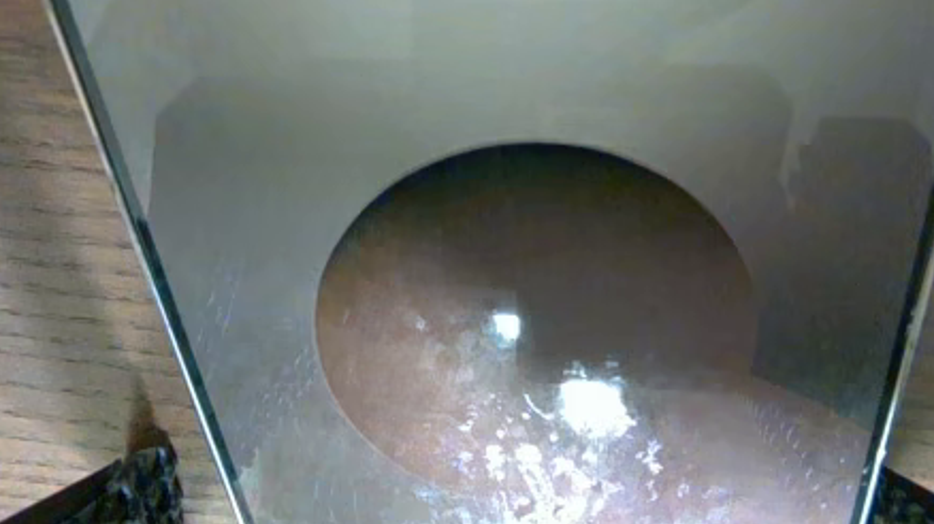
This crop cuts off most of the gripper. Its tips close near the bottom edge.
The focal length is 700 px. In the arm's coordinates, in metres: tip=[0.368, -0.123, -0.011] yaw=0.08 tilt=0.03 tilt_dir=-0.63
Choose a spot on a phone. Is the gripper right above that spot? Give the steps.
Phone: at (532, 120)
Where the gripper would land: (494, 501)
Gap right in the image ≈ 0.003 m
Gap up in the image ≈ 0.055 m
Image right, in the arm's axes = (cos(yaw), sin(yaw)) = (cos(0.08), sin(0.08)) = (0.997, 0.080)
Image up, in the arm's axes = (-sin(yaw), cos(yaw)) = (-0.080, 0.997)
Move = gap right × image right + gap up × image up = 0.003 × (0.997, 0.080) + 0.055 × (-0.080, 0.997) = (-0.001, 0.055) m
Goal = tip + move = (0.368, -0.123) + (-0.001, 0.055) = (0.367, -0.068) m
Length of the move = √((-0.001)² + 0.055²) = 0.055 m
Lined up (within 0.02 m)? 0.055 ≥ 0.02, so no
